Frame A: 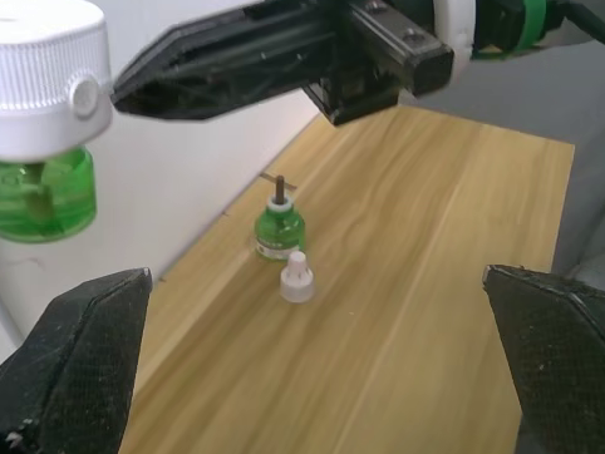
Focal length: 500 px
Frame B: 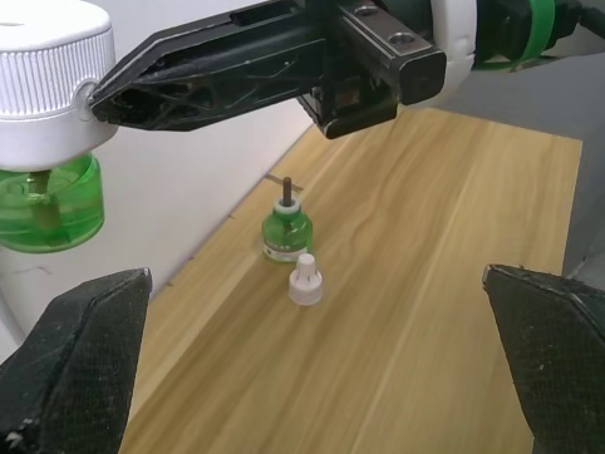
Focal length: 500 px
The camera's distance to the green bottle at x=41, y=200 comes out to 17 centimetres.
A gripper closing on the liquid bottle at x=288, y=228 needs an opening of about 4 centimetres.
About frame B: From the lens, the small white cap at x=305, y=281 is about 39 centimetres away.
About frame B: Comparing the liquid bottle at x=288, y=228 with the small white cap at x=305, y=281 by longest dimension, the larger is the liquid bottle.
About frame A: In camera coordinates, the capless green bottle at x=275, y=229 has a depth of 42 centimetres.
